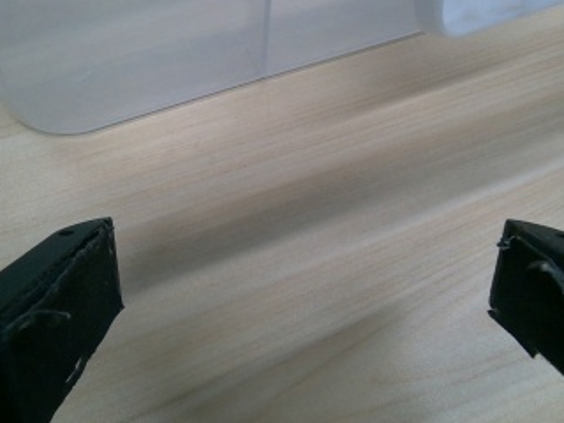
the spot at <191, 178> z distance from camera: 5.3 in
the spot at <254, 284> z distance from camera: 4.9 in
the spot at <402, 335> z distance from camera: 4.9 in
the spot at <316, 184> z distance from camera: 5.4 in
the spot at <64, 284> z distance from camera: 2.7 in
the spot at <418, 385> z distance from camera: 4.7 in
